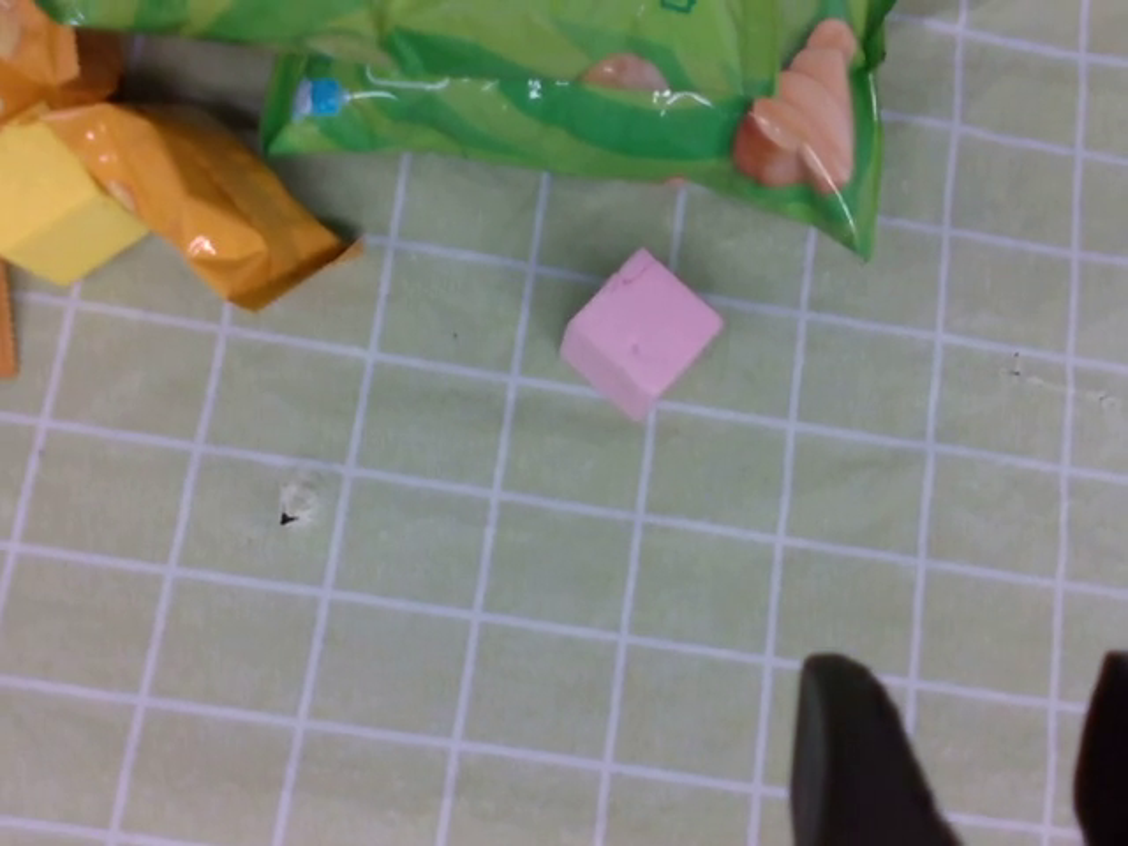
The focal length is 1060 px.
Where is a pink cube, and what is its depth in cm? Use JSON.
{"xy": [640, 333], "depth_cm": 32.7}
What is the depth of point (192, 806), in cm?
32.0
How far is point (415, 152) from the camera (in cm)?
36.8
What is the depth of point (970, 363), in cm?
37.4
